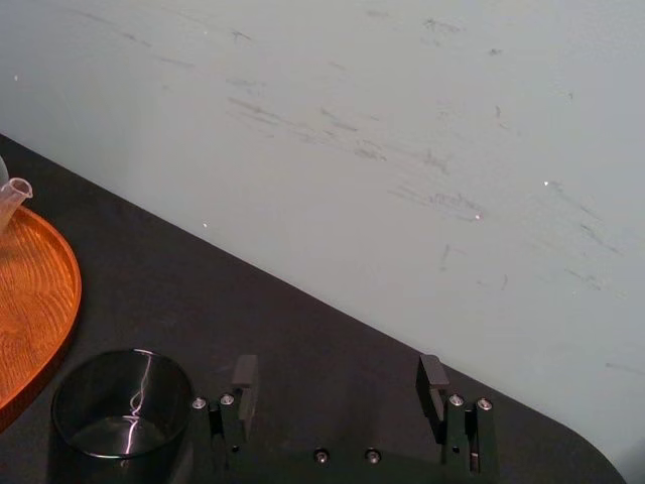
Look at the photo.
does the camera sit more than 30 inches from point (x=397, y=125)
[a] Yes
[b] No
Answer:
b
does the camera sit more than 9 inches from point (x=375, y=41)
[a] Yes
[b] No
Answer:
a
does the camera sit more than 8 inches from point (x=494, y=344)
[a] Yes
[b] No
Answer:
a
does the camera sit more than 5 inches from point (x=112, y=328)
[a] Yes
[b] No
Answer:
a
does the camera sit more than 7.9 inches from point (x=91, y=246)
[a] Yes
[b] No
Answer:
a
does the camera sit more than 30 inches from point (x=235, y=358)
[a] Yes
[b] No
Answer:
b
